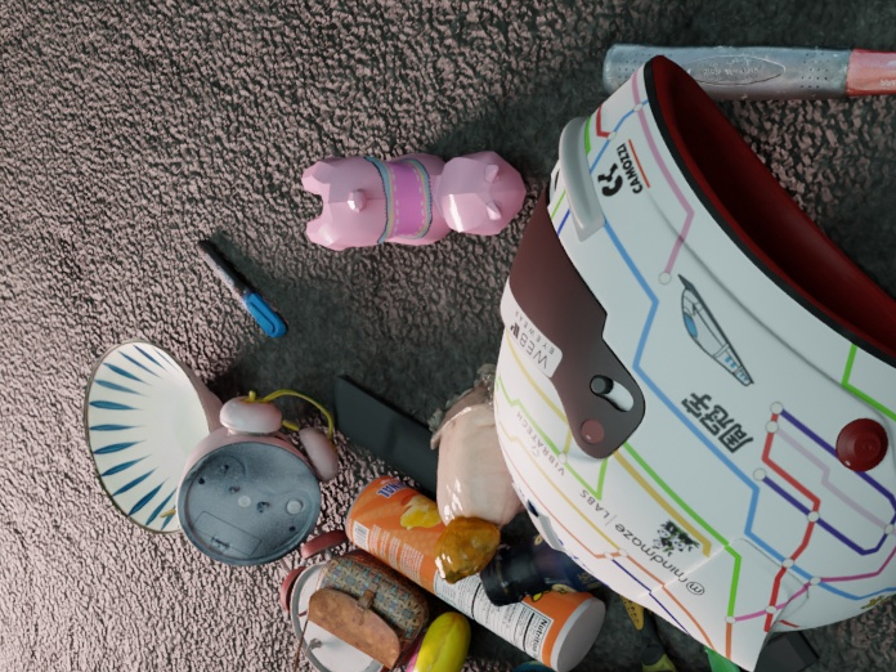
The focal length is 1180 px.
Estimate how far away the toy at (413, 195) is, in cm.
84.9
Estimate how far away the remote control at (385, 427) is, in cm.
96.3
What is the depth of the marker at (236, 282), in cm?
103.3
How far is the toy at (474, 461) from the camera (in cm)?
84.9
